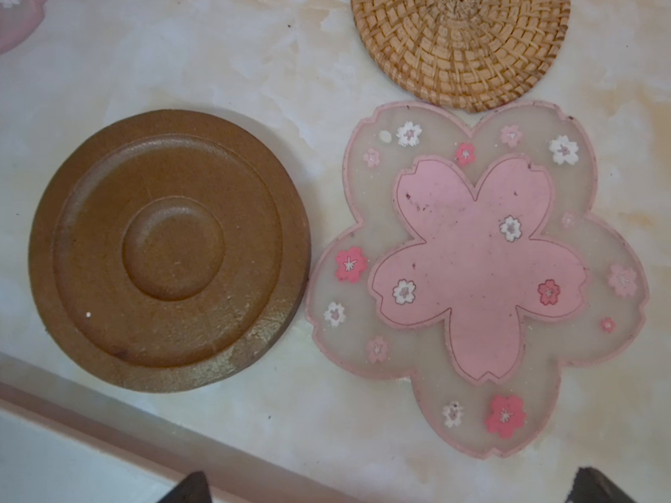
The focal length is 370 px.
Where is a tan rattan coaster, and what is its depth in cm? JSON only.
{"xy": [462, 24], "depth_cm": 18.1}
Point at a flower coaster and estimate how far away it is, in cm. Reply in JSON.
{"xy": [477, 287], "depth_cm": 17.0}
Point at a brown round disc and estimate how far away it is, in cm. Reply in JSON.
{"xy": [169, 233], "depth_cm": 15.9}
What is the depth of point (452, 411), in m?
0.163
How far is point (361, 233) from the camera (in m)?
0.170
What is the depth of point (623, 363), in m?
0.171
